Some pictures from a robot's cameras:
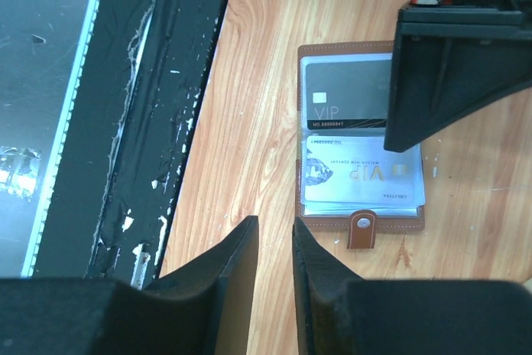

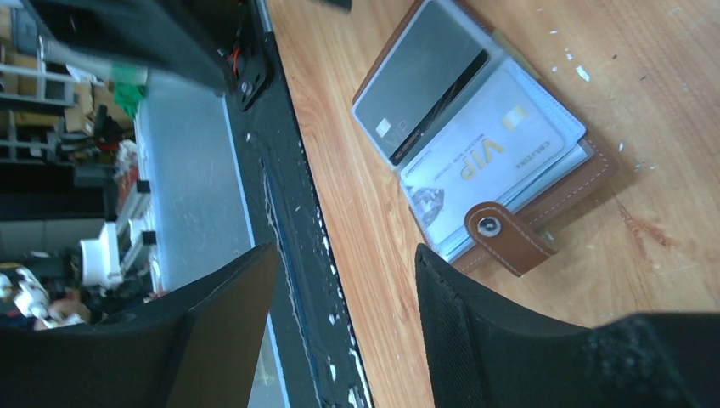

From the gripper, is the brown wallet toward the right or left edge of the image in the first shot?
right
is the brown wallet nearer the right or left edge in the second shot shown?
right
